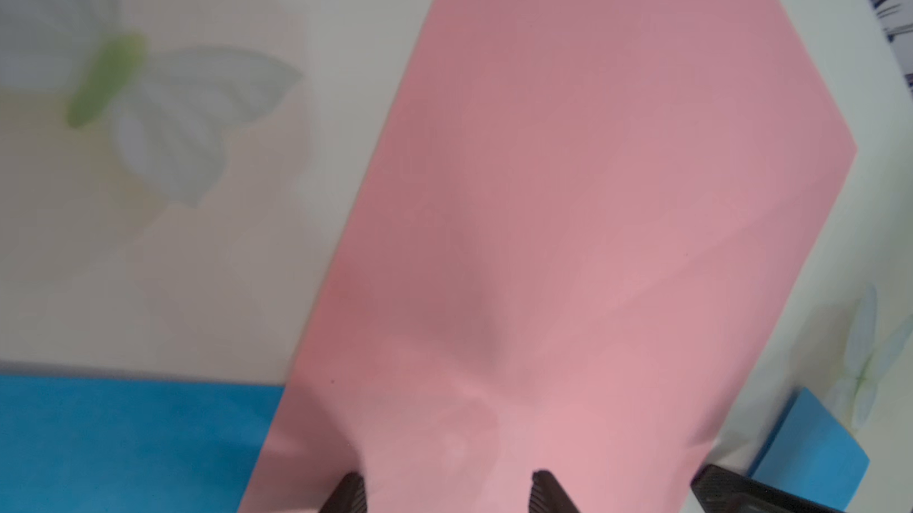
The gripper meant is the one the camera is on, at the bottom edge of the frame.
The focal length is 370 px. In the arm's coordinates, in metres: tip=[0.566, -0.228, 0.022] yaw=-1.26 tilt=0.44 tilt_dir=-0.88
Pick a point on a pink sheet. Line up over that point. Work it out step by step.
Pink sheet: pixel (609, 165)
Spot straight below the gripper: (435, 458)
Gap right in the picture ≈ 0.055 m
Gap up in the picture ≈ 0.075 m
Picture right, in the arm's axes = (cos(yaw), sin(yaw)) = (cos(-1.26), sin(-1.26)) = (0.306, -0.952)
Picture up, in the arm's axes = (-sin(yaw), cos(yaw)) = (0.952, 0.306)
Move = gap right × picture right + gap up × picture up = 0.055 × (0.306, -0.952) + 0.075 × (0.952, 0.306) = (0.088, -0.029) m
Goal = tip + move = (0.566, -0.228) + (0.088, -0.029) = (0.654, -0.257) m
Distance to move = √(0.088² + (-0.029)²) = 0.093 m
Lined up to begin with (within 0.02 m)? 0.093 ≥ 0.02, so no
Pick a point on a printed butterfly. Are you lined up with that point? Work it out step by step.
Printed butterfly: pixel (24, 19)
Spot straight below the gripper: (435, 458)
Gap right in the picture ≈ -0.062 m
Gap up in the picture ≈ 0.095 m
Picture right, in the arm's axes = (cos(yaw), sin(yaw)) = (cos(-1.26), sin(-1.26)) = (0.306, -0.952)
Picture up, in the arm's axes = (-sin(yaw), cos(yaw)) = (0.952, 0.306)
Move = gap right × picture right + gap up × picture up = -0.062 × (0.306, -0.952) + 0.095 × (0.952, 0.306) = (0.071, 0.088) m
Goal = tip + move = (0.566, -0.228) + (0.071, 0.088) = (0.637, -0.140) m
Distance to move = √(0.071² + 0.088²) = 0.113 m
Lined up (within 0.02 m)? 0.113 ≥ 0.02, so no
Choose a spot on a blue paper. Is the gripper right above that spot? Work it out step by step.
Blue paper: pixel (91, 477)
Spot straight below the gripper: (435, 458)
Gap right in the picture ≈ -0.071 m
Gap up in the picture ≈ 0.022 m (as if seen from straight overhead; perspective puts the point's pixel below the landing spot)
Picture right, in the arm's axes = (cos(yaw), sin(yaw)) = (cos(-1.26), sin(-1.26)) = (0.306, -0.952)
Picture up, in the arm's axes = (-sin(yaw), cos(yaw)) = (0.952, 0.306)
Move = gap right × picture right + gap up × picture up = -0.071 × (0.306, -0.952) + 0.022 × (0.952, 0.306) = (-0.001, 0.074) m
Goal = tip + move = (0.566, -0.228) + (-0.001, 0.074) = (0.565, -0.154) m
Distance to move = √((-0.001)² + 0.074²) = 0.074 m
Lined up (within 0.02 m)? 0.074 ≥ 0.02, so no
